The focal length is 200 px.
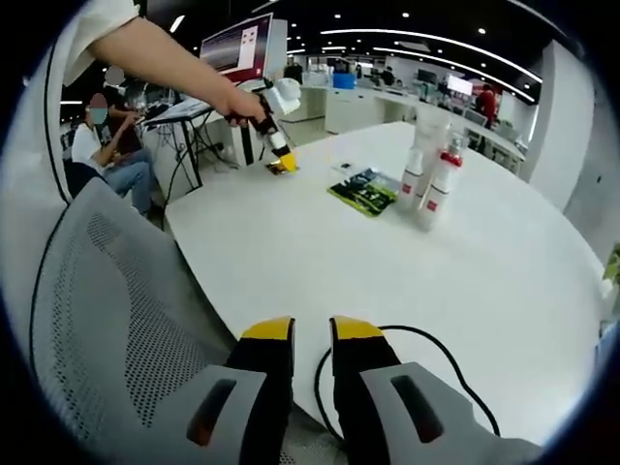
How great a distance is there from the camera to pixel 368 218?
12.85 inches

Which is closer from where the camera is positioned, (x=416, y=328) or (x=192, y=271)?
(x=416, y=328)

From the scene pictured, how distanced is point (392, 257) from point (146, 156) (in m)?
1.789

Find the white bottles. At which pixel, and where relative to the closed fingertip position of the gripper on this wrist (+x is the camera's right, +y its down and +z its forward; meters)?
(438, 195), offset (0.174, -0.105, 0.130)

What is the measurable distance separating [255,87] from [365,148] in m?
0.358

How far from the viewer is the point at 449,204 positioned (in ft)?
1.201

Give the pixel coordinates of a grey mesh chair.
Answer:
[106, 310]

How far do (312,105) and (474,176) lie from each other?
348.3 centimetres

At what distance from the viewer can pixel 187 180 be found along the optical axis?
154.7 centimetres

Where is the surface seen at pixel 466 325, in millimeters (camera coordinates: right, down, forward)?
(194, 121, 182)

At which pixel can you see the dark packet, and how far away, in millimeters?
[363,191], 380 millimeters

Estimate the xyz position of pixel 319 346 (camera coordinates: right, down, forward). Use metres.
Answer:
(0.007, 0.118, 0.183)

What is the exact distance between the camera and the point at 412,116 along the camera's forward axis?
3.607 meters

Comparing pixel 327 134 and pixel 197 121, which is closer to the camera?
pixel 197 121

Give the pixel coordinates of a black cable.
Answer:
(449, 356)

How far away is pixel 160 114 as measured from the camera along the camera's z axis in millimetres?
422

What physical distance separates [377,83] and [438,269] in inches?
187.45

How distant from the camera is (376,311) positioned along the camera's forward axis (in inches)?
8.27

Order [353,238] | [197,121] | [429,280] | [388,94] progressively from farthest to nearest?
[388,94], [197,121], [353,238], [429,280]

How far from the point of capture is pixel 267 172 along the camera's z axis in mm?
441

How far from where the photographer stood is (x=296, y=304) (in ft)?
0.716
